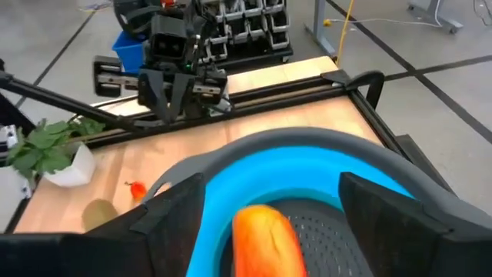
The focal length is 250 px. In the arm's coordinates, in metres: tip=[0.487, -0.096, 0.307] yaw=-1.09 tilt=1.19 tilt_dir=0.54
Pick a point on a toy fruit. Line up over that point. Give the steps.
Toy fruit: pixel (265, 242)
Going straight down, the gripper lands at: (281, 264)
Gap right in the image ≈ -0.010 m
Gap up in the image ≈ 0.015 m
Image right, in the arm's axes = (cos(yaw), sin(yaw)) = (cos(-1.09), sin(-1.09)) = (0.462, -0.887)
Image up, in the arm's axes = (-sin(yaw), cos(yaw)) = (0.887, 0.462)
Move = gap right * image right + gap up * image up = -0.010 * (0.462, -0.887) + 0.015 * (0.887, 0.462) = (0.009, 0.016) m
Goal = tip + move = (0.487, -0.096) + (0.009, 0.016) = (0.496, -0.080) m
Distance to move = sqrt(0.009^2 + 0.016^2) = 0.018 m
Already lined up (within 0.02 m)? 0.018 < 0.02, so yes
